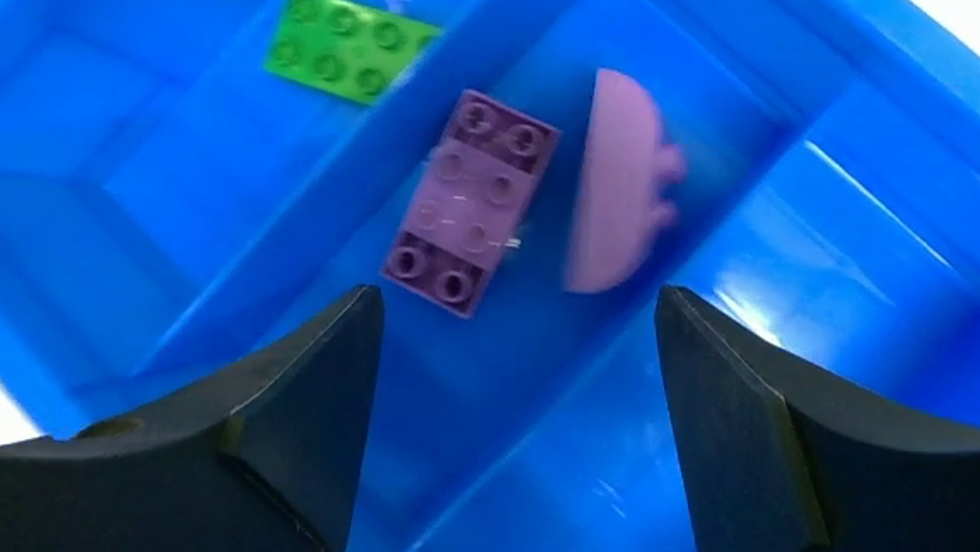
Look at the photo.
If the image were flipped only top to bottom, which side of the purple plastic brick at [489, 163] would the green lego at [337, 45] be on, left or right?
left
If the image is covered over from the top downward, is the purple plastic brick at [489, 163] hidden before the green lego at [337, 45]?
no
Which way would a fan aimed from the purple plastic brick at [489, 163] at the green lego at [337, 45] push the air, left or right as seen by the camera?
left
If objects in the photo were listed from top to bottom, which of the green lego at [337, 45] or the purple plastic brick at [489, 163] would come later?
the purple plastic brick
